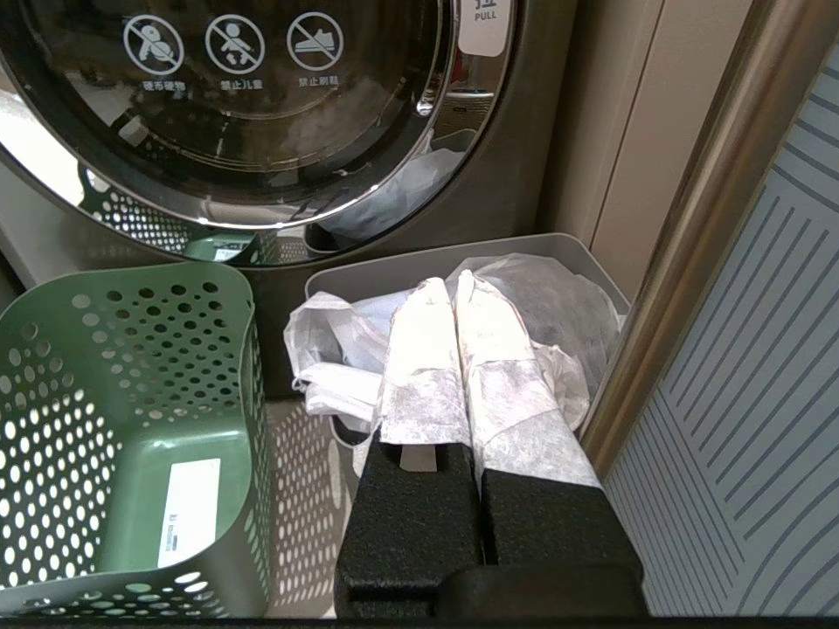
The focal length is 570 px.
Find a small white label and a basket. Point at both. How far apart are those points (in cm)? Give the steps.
Small white label: pixel (188, 535), depth ≈ 75.3 cm
Basket: pixel (118, 356), depth ≈ 75.2 cm
Gap across the image ≈ 25.8 cm
Depth gap = 75.3 − 75.2 = 0.1 cm
Distance = √(gap across the image² + depth gap²) = √(25.8² + 0.1²) = 25.8 cm
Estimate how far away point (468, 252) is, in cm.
72.2
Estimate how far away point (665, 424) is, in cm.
40.2
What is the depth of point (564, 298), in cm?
62.3
